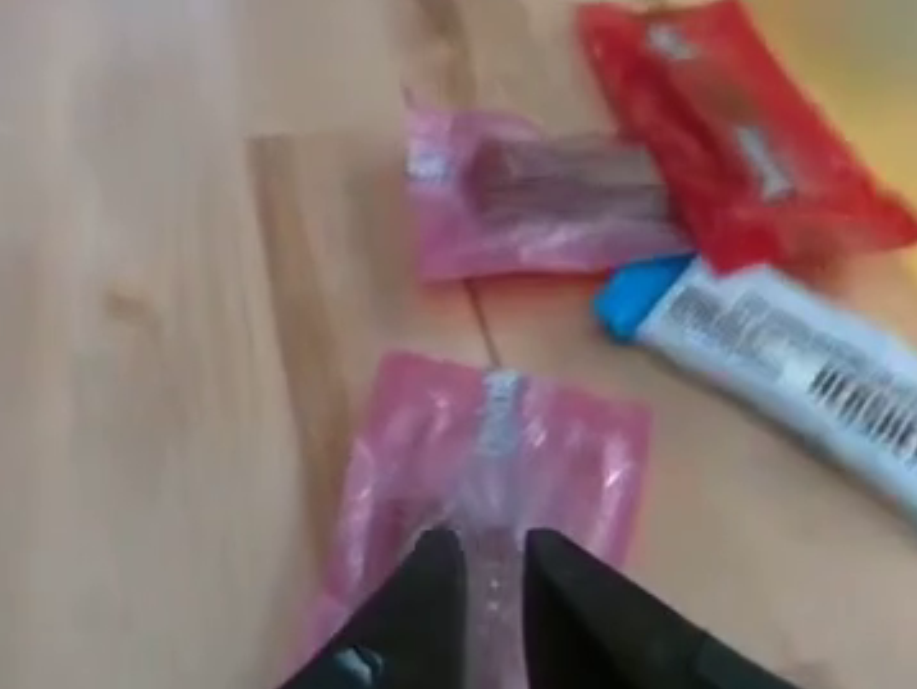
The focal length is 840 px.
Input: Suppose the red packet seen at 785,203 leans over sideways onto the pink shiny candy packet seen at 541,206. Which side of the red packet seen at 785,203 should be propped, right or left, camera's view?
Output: left
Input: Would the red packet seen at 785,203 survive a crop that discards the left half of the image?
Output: yes
